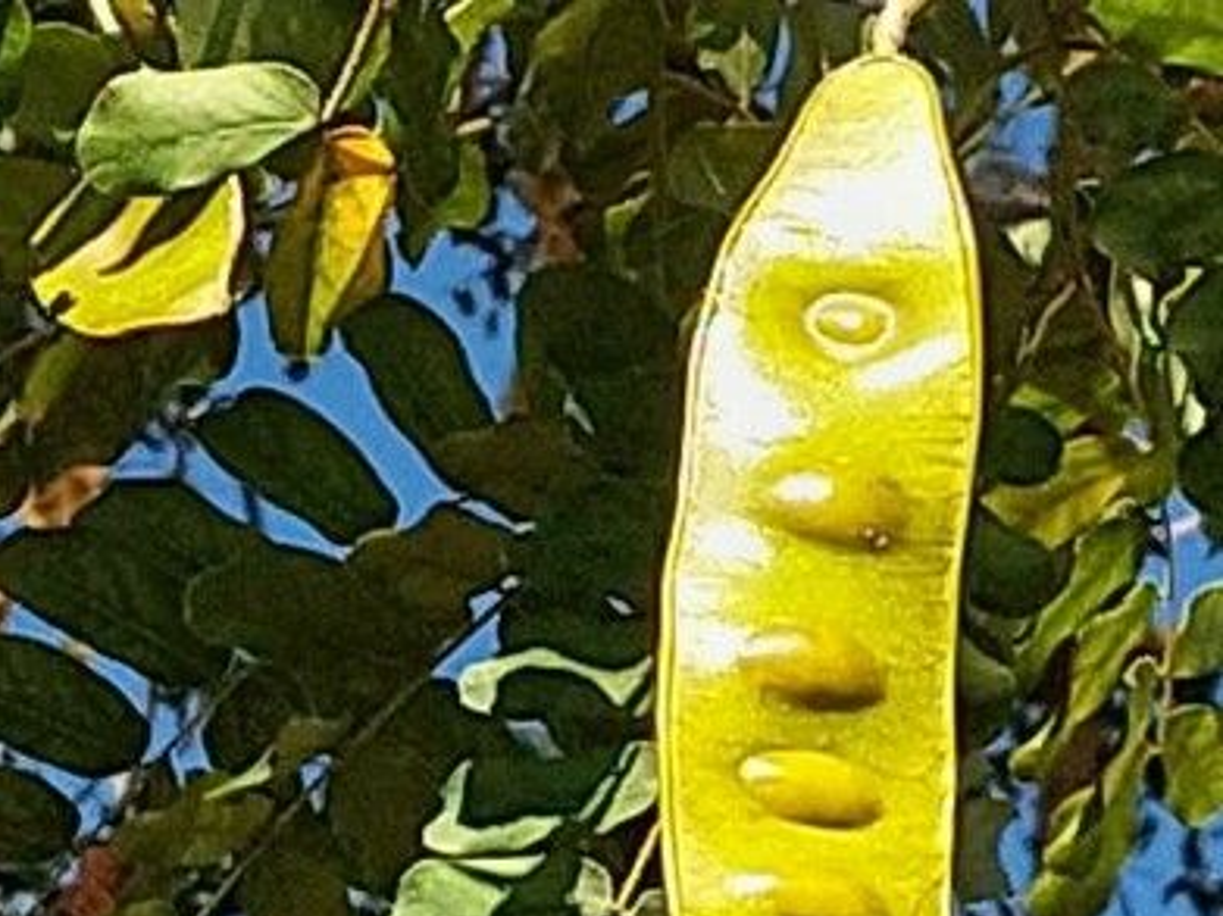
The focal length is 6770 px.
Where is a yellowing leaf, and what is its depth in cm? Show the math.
Pixel: (333, 242)
Edges: (292, 354), (367, 132)
Span in pixels = √((367 - 292)² + (354 - 132)²) = 234 px
Actual span ≈ 3.6 cm
Depth = focal length · actual span / span in pixels = 6770 · 3.6 / 234 = 104.2 cm
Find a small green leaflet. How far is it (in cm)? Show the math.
Pixel: (189, 126)
Edges: (76, 151), (317, 95)
Span in pixels = √((317 - 76)² + (151 - 95)²) = 247 px
Actual span ≈ 3.5 cm
Depth = focal length · actual span / span in pixels = 6770 · 3.5 / 247 = 95.9 cm
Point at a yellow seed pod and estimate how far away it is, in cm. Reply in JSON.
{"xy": [830, 636], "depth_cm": 78.9}
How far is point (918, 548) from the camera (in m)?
0.789
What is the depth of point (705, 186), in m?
1.123
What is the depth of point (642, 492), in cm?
102.8
